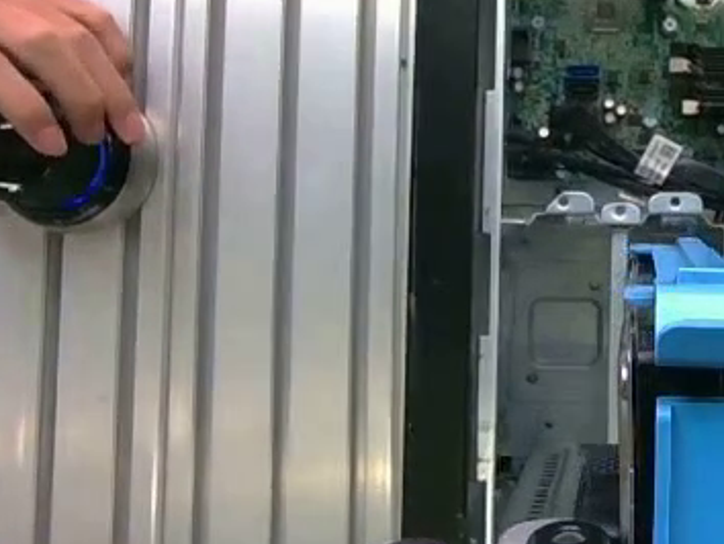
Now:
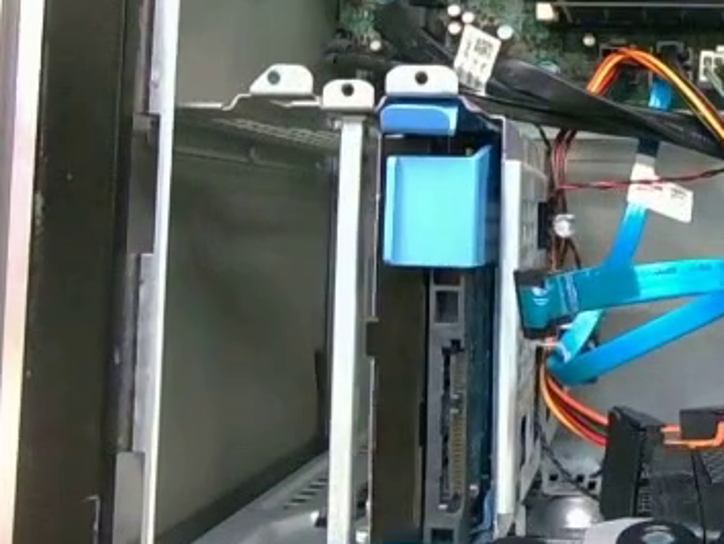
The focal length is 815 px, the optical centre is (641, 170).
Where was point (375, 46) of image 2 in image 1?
[543, 133]
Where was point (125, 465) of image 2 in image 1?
[473, 490]
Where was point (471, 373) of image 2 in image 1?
hidden
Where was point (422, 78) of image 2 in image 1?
[675, 202]
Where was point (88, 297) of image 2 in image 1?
[450, 370]
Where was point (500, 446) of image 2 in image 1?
out of view
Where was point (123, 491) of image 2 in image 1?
[472, 511]
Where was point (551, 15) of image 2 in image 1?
[694, 110]
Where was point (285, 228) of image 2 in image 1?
hidden
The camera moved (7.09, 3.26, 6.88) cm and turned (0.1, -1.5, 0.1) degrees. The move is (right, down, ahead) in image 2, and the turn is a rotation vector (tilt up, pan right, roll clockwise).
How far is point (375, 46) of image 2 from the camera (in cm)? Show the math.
In image 1: (543, 133)
Lens distortion: small
Without the rotation = (543, 133) rotated by (-0.1, 1.5, -0.1) degrees = (565, 135)
Disparity in x = 565 - 375 = 190 px
Pixels from centre = 565 - 641 = -76 px
Depth = (focal length * move right - pixels from centre * move ahead) / disparity = (815 * 7.09 - (-76) * 6.88) / 190 = (5778.35 - (-522.88)) / 190 = 6301.23 / 190 = 33.2 cm
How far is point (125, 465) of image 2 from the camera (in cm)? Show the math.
In image 1: (473, 490)
Lens distortion: too large to triangulate
Estimated depth ≈ 18.0 cm
